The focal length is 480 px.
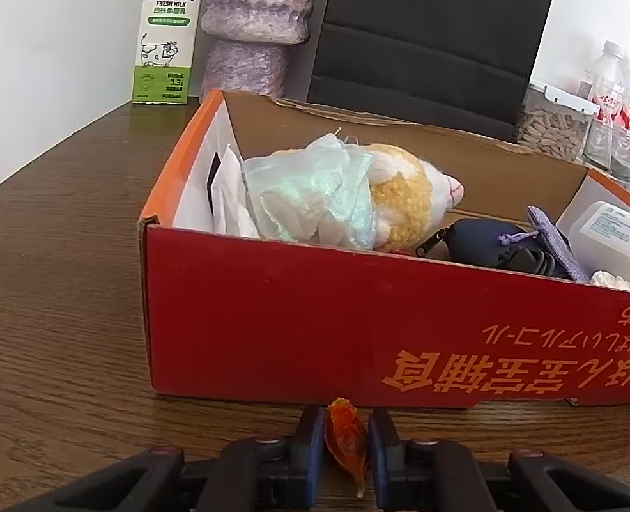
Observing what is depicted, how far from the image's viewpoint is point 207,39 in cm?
54.9

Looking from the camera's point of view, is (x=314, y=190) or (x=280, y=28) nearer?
(x=314, y=190)

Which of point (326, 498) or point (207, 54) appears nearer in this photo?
point (326, 498)

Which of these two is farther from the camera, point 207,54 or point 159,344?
point 207,54

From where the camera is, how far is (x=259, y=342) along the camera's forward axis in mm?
155

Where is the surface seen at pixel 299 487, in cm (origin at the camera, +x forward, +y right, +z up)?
(9.0, -0.4, -4.7)

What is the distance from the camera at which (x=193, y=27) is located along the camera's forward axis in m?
0.518

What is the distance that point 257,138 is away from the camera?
34.6cm

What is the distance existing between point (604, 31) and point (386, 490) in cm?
73.8

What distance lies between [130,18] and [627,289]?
0.673 metres

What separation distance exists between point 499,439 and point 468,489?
11.8 centimetres

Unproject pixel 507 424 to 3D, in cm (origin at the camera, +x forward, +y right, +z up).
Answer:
(18.4, 8.2, -7.1)

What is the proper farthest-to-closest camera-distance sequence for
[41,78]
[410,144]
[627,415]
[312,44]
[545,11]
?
[41,78], [312,44], [545,11], [410,144], [627,415]

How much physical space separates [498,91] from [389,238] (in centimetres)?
38.3

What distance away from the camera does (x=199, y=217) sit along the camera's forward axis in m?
0.184

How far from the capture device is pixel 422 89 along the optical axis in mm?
526

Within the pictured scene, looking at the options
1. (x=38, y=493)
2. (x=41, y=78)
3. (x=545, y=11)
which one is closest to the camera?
(x=38, y=493)

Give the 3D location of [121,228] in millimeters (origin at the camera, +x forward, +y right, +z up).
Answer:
(276, -118, 19)

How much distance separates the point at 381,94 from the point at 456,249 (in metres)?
0.303

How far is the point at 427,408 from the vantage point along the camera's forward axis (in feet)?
0.612

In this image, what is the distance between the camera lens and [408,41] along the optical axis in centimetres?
50.2

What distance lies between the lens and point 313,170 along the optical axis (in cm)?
19.1

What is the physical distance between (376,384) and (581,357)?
0.089 meters
